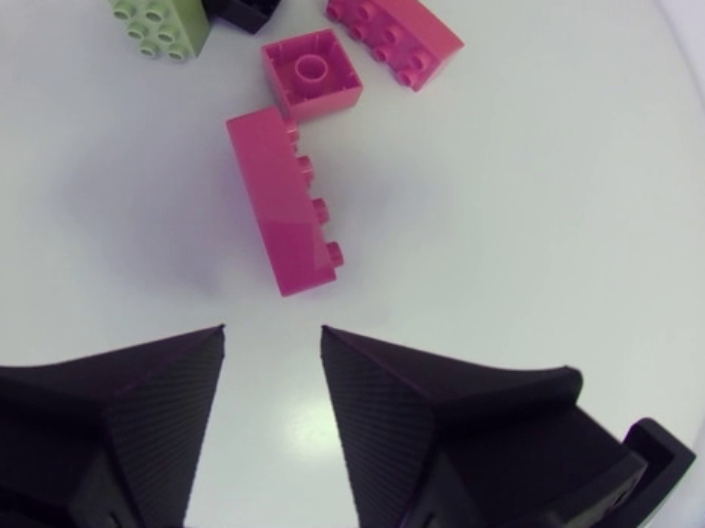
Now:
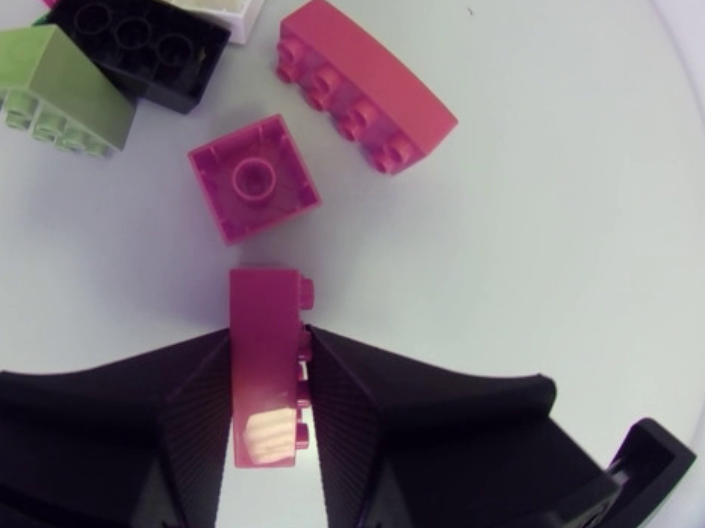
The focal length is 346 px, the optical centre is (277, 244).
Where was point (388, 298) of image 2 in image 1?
[414, 185]
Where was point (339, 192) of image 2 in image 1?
[374, 99]
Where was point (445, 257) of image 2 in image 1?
[461, 160]
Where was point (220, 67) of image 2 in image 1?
[281, 6]
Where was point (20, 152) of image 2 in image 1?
[99, 59]
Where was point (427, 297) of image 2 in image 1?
[447, 190]
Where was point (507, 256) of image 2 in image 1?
[514, 170]
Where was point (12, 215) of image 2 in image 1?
[84, 107]
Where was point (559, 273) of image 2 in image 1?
[562, 197]
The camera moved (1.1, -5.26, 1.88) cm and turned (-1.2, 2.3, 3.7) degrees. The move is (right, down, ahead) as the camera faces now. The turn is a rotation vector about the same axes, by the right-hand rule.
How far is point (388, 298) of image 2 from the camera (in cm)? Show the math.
Match in image 1: (414, 185)
Lens distortion: too large to triangulate
Depth by eye ≈ 12.4 cm
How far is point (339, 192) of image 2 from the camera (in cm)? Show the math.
Match in image 1: (374, 99)
Lens distortion: too large to triangulate
Depth by eye ≈ 12.4 cm
